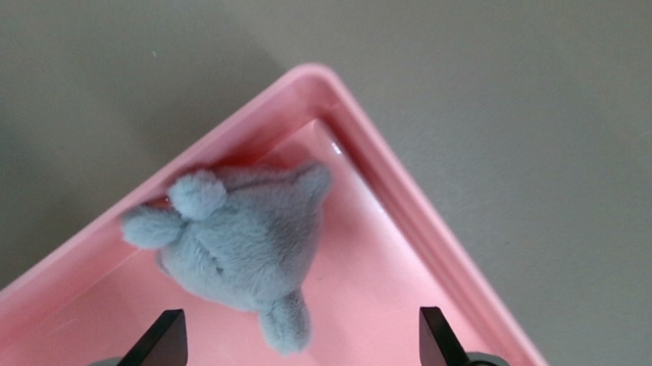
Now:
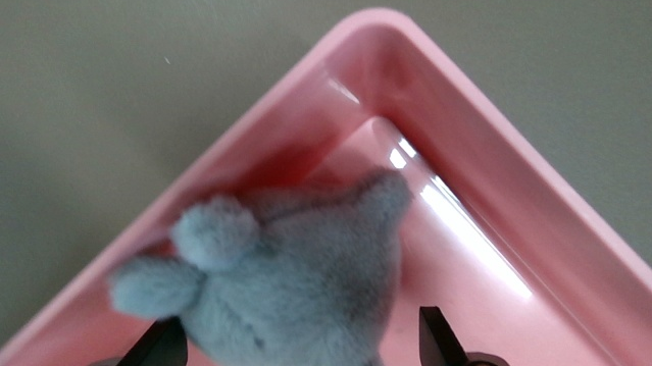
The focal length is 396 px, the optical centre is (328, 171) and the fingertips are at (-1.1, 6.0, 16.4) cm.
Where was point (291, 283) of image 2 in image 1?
[245, 232]
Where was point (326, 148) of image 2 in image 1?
[277, 139]
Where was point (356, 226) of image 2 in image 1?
[292, 198]
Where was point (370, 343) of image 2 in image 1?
[295, 277]
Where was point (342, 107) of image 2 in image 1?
[291, 114]
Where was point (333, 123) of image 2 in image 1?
[284, 124]
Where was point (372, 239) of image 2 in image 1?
[302, 207]
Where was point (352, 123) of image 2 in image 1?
[299, 123]
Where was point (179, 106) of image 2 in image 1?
[161, 92]
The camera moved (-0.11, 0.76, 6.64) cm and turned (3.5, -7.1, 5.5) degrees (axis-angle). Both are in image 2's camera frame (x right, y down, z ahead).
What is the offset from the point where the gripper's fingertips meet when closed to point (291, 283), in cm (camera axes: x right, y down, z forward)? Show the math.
Same point in image 1: (245, 232)
Lens distortion: small
Without the rotation = (245, 232) rotated by (-3.5, 7.1, -5.5) degrees = (302, 261)
Disparity in y = 261 - 283 = -22 px
Pixels from centre = 261 - 171 = 90 px
Depth = (focal length · move down - pixels from centre · move ahead) / disparity = (396 · 0.76 - 90 · 6.64) / (-22) = (300.96 - 597.6) / (-22) = -296.64 / (-22) = 13.5 cm
Right of the camera = (x - centre x) · depth / focal length = (291 - 328) · 13.5 / 396 = -1.3 cm
Down from the camera = (y - centre y) · depth / focal length = (283 - 171) · 13.5 / 396 = 3.8 cm
From the fingertips = (right, down, depth) - fingertips = (-1.3, 3.8, 13.5) - (-1.1, 6.0, 16.4) = (-0.2, -2.2, -2.9) cm
Is that point where the fingertips would close? no
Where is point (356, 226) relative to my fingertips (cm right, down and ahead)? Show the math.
Same point in image 1: (292, 198)
Lens distortion: small
Without the rotation = (292, 198) rotated by (-3.5, 7.1, -5.5) degrees = (345, 223)
Disparity in x = 345 - 356 = -11 px
Pixels from centre = 345 - 328 = 17 px
Depth = (focal length · move right - pixels from centre · move ahead) / disparity = (396 · (-0.11) - 17 · 6.64) / (-11) = (-43.56 - 112.88) / (-11) = -156.44 / (-11) = 14.2 cm
Right of the camera = (x - centre x) · depth / focal length = (356 - 328) · 14.2 / 396 = 1.0 cm
Down from the camera = (y - centre y) · depth / focal length = (226 - 171) · 14.2 / 396 = 2.0 cm
From the fingertips = (right, down, depth) - fingertips = (1.0, 2.0, 14.2) - (-1.1, 6.0, 16.4) = (2.1, -4.0, -2.2) cm
Is that point where the fingertips would close? no
